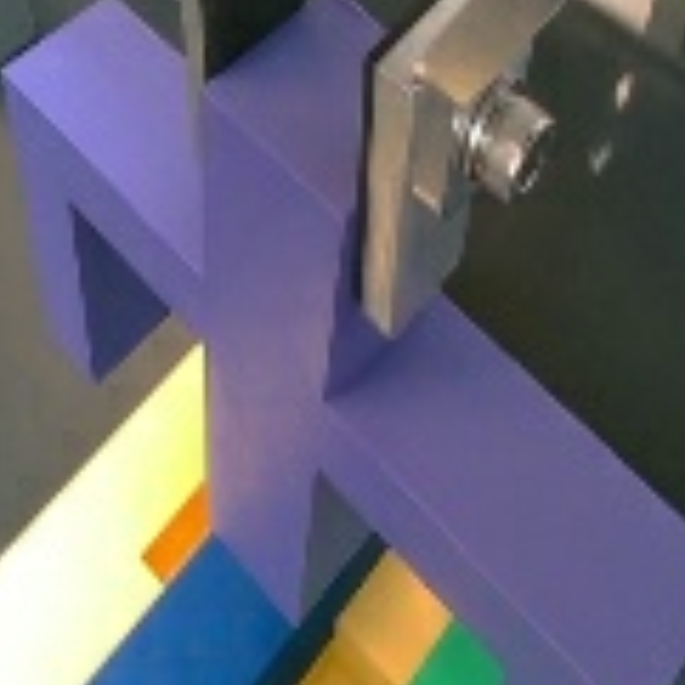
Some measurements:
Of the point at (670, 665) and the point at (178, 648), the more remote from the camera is the point at (178, 648).
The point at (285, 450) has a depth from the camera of 17.2 cm.
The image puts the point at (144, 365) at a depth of 40.6 cm.
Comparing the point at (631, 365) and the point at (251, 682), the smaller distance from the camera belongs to the point at (251, 682).
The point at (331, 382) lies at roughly 15.2 cm from the camera.
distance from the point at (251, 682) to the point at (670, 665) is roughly 14.4 cm
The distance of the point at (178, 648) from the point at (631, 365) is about 18.4 cm.
